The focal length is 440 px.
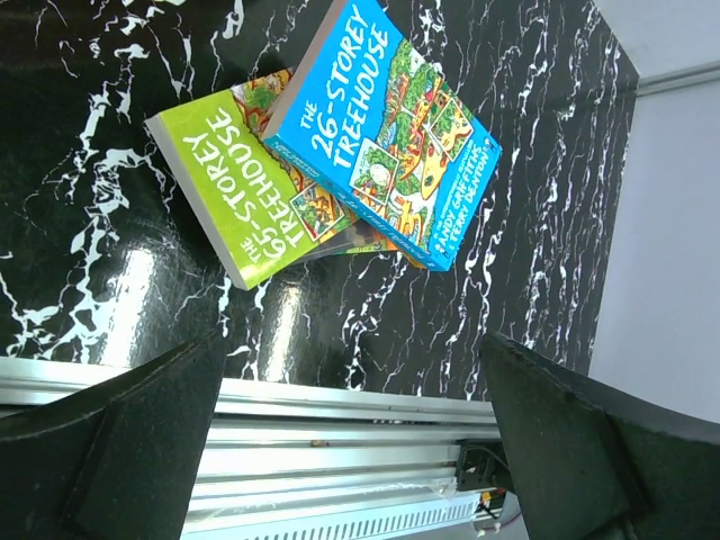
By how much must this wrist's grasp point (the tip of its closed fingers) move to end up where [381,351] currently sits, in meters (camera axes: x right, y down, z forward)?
(0.025, 0.068, 0.348)

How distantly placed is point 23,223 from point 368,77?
0.829ft

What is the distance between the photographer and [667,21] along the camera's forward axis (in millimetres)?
769

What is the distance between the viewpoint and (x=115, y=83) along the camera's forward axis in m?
0.310

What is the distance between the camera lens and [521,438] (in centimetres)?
11.3

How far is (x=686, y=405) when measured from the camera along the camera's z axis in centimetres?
75.2

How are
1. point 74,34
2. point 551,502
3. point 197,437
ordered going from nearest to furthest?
point 551,502 → point 197,437 → point 74,34

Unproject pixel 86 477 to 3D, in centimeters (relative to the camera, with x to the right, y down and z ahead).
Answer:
(-4.6, 3.4, 7.2)

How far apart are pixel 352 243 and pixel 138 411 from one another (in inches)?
12.70

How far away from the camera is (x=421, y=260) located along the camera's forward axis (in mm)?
392

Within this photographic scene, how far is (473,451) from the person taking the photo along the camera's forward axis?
1.975 feet

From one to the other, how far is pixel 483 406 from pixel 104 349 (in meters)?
0.502

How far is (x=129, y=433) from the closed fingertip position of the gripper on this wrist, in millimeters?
78

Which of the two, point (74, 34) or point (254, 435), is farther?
point (254, 435)

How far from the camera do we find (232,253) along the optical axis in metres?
0.306

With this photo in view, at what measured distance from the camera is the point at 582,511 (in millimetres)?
83

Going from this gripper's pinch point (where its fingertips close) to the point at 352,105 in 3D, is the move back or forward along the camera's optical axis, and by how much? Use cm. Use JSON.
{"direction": "forward", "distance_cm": 15.9}

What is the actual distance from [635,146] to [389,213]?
0.824 metres

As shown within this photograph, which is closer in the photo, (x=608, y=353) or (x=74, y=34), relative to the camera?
(x=74, y=34)

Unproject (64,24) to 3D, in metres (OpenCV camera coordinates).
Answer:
(-0.198, -0.167, 0.289)

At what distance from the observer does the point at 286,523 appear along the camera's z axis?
43.0cm

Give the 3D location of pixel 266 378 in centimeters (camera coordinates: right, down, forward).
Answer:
(-8.9, 9.7, 40.6)

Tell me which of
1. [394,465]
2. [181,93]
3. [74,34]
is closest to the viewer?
[74,34]

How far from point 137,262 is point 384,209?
0.626 ft

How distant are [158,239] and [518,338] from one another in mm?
543

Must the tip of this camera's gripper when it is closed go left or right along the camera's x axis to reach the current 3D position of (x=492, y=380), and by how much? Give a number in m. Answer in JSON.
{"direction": "right", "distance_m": 0.043}

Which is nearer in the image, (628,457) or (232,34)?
(628,457)
